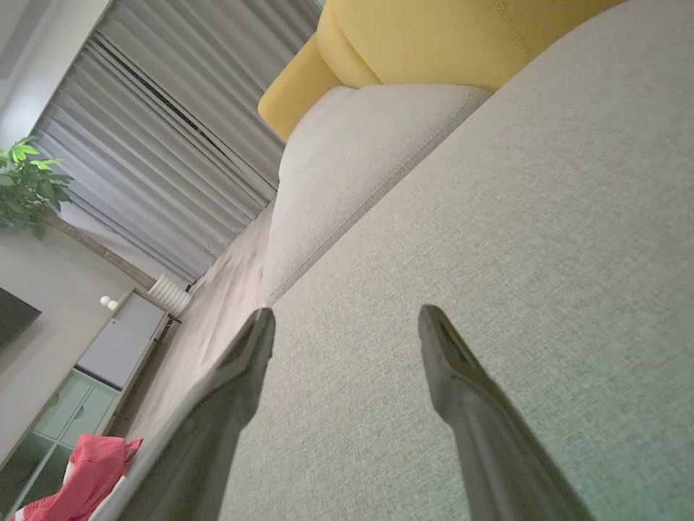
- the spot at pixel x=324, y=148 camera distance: 100.8 centimetres
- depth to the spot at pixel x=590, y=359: 14.8 centimetres
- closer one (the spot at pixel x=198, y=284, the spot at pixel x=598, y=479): the spot at pixel x=598, y=479
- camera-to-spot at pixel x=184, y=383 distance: 192.3 centimetres
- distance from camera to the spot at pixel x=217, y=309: 247.2 centimetres
